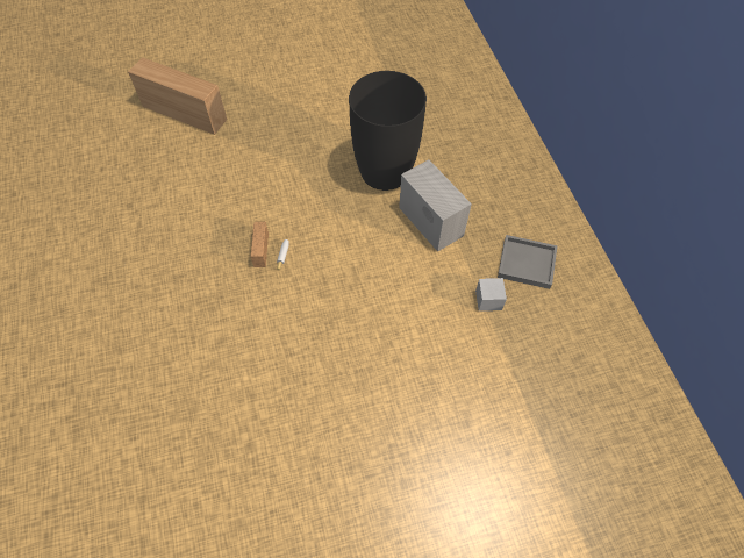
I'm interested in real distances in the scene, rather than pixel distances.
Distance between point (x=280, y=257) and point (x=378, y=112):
24.4 centimeters
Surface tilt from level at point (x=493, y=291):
0°
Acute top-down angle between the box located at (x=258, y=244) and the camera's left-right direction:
89°
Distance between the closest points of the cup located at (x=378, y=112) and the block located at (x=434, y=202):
1.8 centimeters
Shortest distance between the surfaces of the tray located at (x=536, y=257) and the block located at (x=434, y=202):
5.4 centimeters
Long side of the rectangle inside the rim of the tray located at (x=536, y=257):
6.2 centimeters
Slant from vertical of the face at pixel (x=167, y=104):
0°
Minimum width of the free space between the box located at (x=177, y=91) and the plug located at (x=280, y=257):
22.7 centimeters
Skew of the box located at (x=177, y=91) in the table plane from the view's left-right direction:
26°
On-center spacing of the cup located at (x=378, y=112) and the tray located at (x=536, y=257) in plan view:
24.3 centimeters
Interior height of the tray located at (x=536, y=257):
0.8 centimeters
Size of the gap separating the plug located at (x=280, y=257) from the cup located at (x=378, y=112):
14.1 centimeters
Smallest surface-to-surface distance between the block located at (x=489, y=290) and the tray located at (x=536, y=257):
1.8 centimeters
